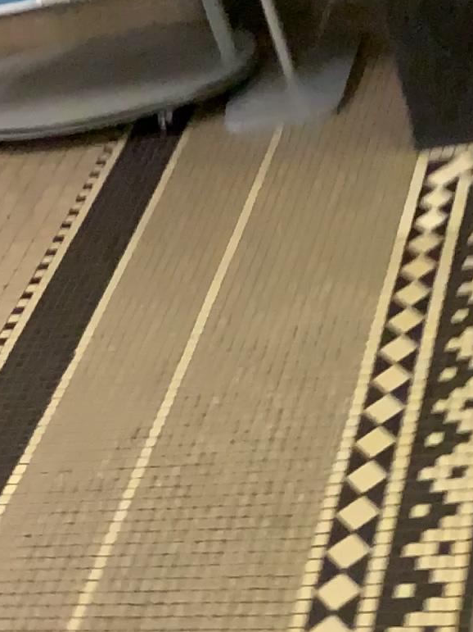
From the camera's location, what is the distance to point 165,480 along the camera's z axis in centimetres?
176

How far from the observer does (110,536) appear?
5.60 feet

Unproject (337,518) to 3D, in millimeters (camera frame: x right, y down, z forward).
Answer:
(124, 249, 1587)

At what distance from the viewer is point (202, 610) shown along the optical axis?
156cm

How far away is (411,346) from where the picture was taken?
1789mm

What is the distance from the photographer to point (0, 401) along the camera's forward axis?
2.01 meters

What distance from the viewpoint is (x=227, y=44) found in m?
2.57

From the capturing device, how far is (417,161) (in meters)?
2.13

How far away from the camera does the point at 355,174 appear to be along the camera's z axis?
2.18 m

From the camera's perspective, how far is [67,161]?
101 inches

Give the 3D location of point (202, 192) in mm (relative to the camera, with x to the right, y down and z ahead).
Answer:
(-58, -215, 2293)
